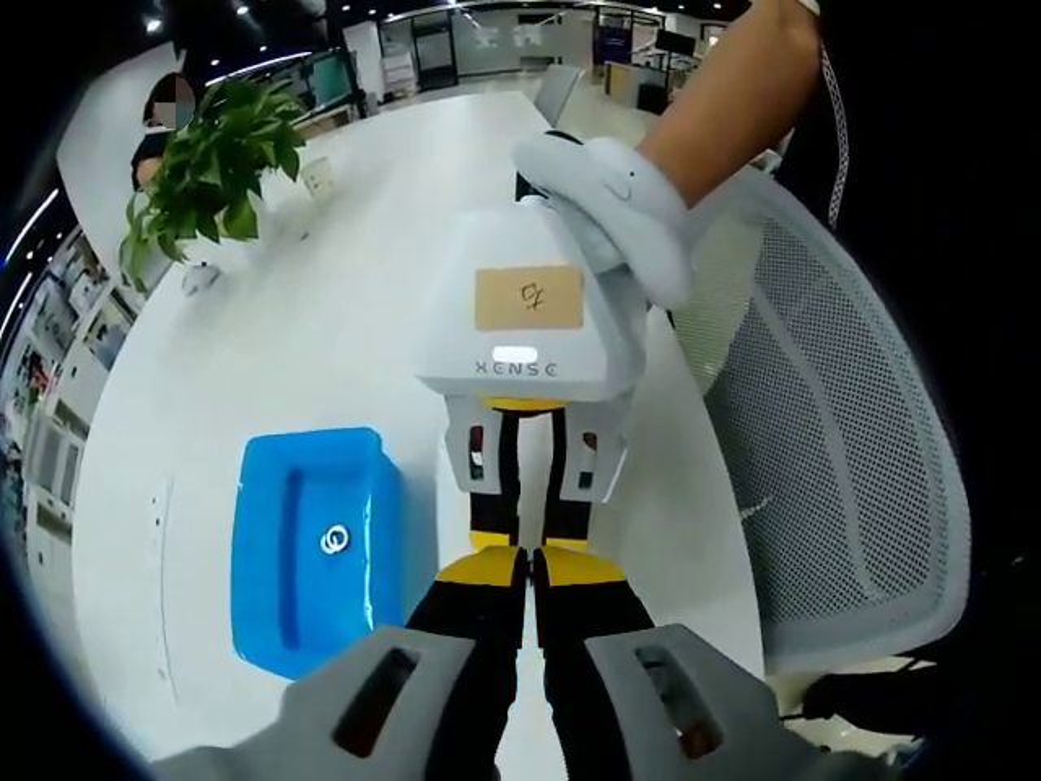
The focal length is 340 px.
Give me the direct distance from the tan label @ column 532, row 296 to the blue container @ column 316, row 541. I need it in cm. Round it. Just the number. Answer: 24
